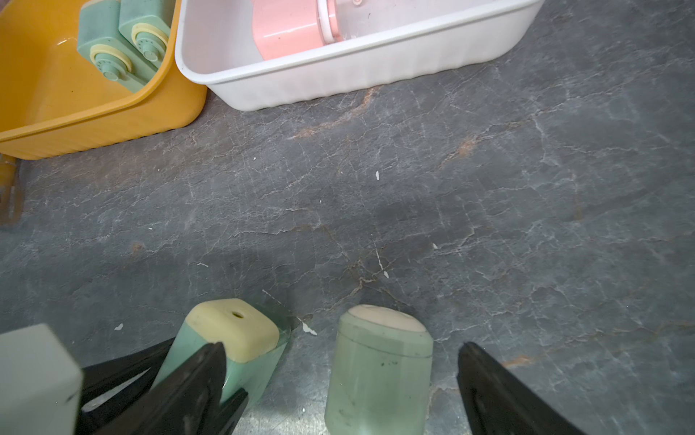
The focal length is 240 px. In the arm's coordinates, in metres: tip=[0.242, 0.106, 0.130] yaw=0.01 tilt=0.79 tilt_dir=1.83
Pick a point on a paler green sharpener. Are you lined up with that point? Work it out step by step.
Paler green sharpener: pixel (375, 376)
Going straight down, the gripper lands at: (357, 339)
Error right in the picture ≈ 0.009 m
Error up in the picture ≈ -0.016 m
Picture right, in the arm's axes = (cos(yaw), sin(yaw)) = (cos(0.01), sin(0.01)) = (1.000, 0.010)
Picture up, in the arm's axes = (-sin(yaw), cos(yaw)) = (-0.010, 1.000)
Move = error right * picture right + error up * picture up = 0.009 * (1.000, 0.010) + (-0.016) * (-0.010, 1.000) = (0.009, -0.016) m
Target = tip + move = (0.242, 0.106) + (0.009, -0.016) = (0.251, 0.090) m
Length of the move = sqrt(0.009^2 + (-0.016)^2) = 0.018 m
Lined up (within 0.02 m)? 0.018 < 0.02, so yes
